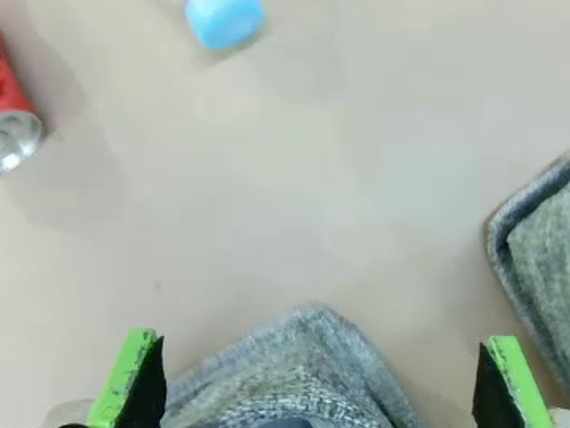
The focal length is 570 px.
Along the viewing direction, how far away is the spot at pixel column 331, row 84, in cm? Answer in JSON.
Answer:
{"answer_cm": 24.3}
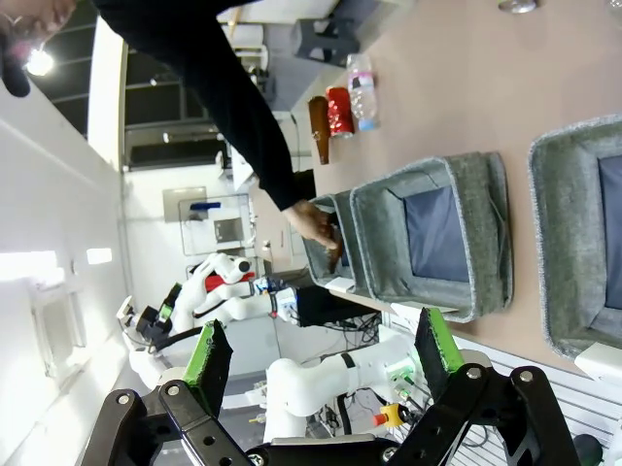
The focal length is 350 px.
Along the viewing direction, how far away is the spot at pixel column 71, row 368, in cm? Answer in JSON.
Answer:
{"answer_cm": 220.5}
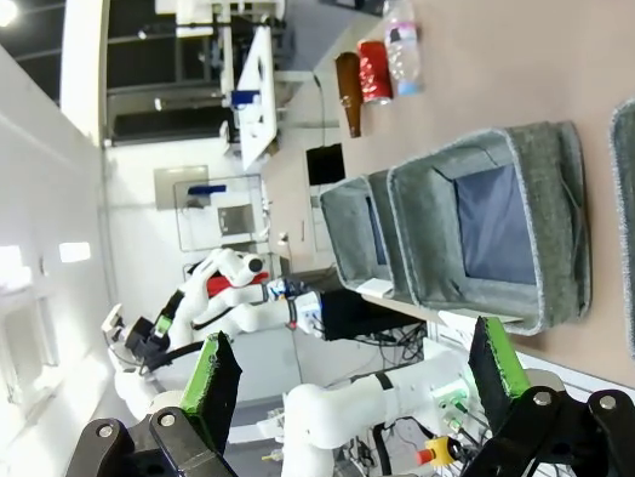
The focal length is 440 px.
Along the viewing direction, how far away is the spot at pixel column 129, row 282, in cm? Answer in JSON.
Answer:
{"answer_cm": 476.6}
